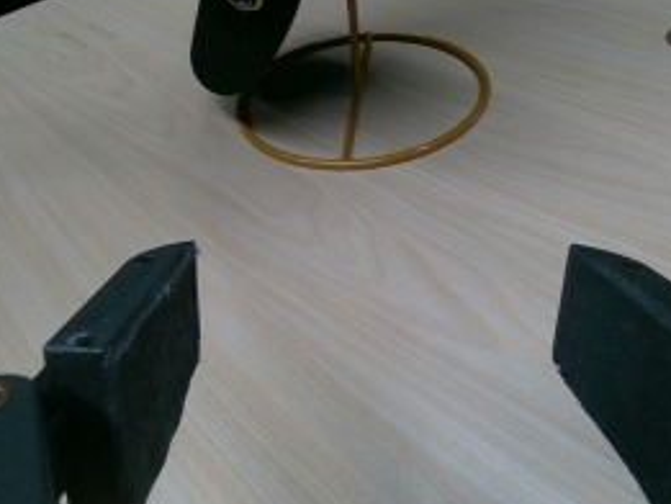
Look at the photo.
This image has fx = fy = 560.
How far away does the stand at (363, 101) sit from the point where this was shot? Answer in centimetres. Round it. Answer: I'd estimate 35 centimetres.
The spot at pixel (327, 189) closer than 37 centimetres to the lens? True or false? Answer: true
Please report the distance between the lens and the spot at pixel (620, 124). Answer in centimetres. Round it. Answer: I'd say 30 centimetres.
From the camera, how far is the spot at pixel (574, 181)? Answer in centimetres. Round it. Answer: Around 28 centimetres.
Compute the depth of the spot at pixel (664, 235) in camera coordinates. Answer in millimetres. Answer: The depth is 245 millimetres.
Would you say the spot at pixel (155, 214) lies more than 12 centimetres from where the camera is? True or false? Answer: true
